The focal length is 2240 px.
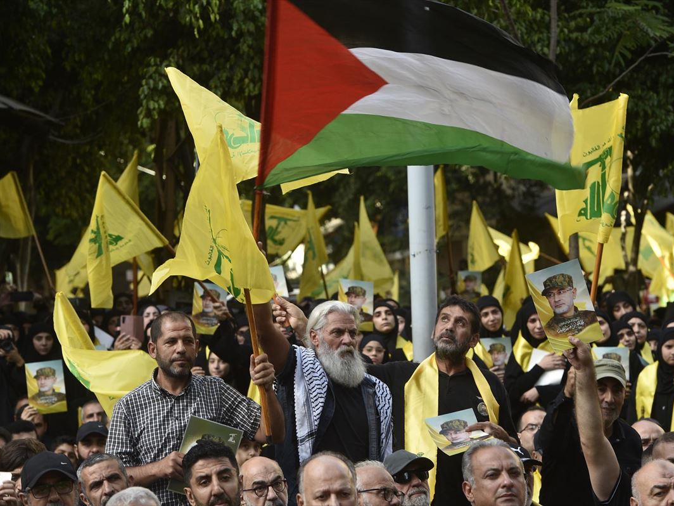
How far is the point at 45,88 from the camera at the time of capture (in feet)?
111

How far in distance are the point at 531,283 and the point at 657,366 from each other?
7.87 metres

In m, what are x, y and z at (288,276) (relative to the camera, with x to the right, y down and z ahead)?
(-1.29, 0.61, 59.50)

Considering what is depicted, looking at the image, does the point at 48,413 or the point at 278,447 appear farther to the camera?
the point at 48,413

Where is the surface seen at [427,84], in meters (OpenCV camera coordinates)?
(0.43, -0.81, 10.70)

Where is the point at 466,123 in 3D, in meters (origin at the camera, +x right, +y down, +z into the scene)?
(0.61, -0.61, 10.58)

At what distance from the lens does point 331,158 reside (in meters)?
10.2

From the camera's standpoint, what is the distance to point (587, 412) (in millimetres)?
10574

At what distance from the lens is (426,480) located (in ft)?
35.2

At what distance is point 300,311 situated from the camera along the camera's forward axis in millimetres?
12343

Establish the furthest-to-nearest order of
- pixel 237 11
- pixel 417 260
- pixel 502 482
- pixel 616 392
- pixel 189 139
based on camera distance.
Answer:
1. pixel 189 139
2. pixel 237 11
3. pixel 417 260
4. pixel 616 392
5. pixel 502 482

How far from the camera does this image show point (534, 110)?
431 inches

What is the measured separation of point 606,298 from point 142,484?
14786mm

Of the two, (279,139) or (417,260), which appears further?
(417,260)

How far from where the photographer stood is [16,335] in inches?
832

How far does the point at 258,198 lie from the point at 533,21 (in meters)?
18.0

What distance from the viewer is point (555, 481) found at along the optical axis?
11.4 m

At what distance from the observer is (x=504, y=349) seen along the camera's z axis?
58.9ft

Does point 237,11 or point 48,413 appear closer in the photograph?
point 48,413

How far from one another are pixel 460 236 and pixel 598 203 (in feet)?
194

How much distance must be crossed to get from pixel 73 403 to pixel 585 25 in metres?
12.8

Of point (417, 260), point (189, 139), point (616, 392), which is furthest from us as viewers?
point (189, 139)

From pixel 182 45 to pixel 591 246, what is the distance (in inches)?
308
